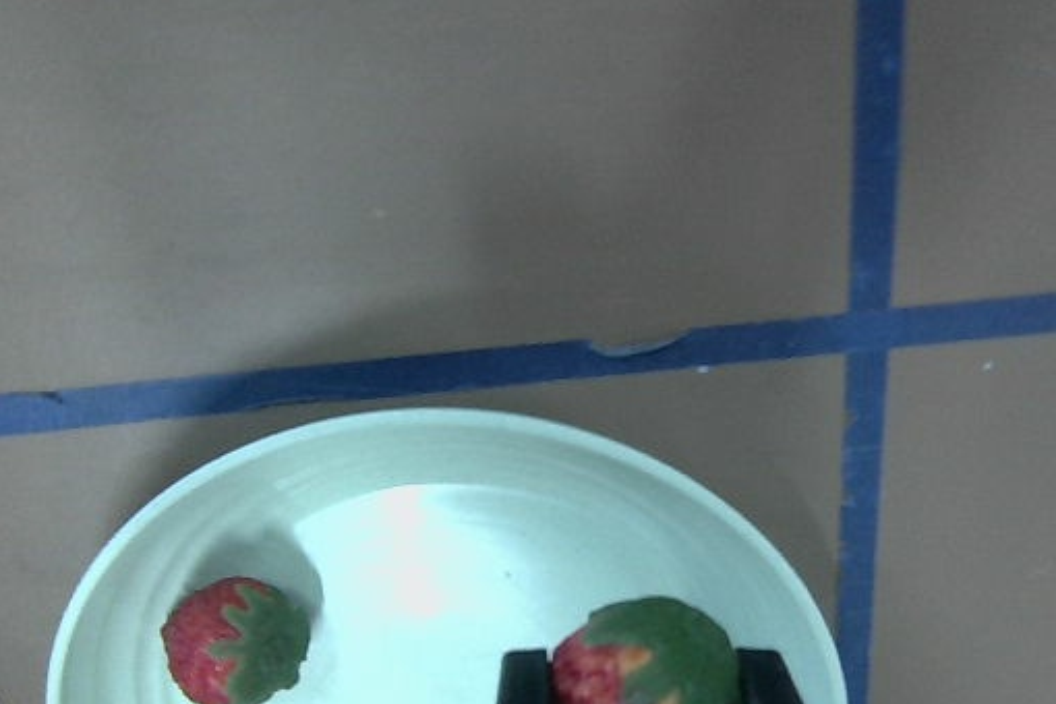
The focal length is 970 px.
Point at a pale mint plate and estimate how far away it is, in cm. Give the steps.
Pixel: (442, 537)
Endpoints: (48, 694), (767, 542)
Size in the image = sqrt((767 - 48)^2 + (694 - 542)^2) = 735 px
Physical size: about 17.1 cm
Depth = focal length * physical size / size in the image = 970 * 17.1 / 735 = 22.6 cm
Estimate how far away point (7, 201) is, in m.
0.202
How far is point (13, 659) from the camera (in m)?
0.257
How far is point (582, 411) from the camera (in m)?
0.228
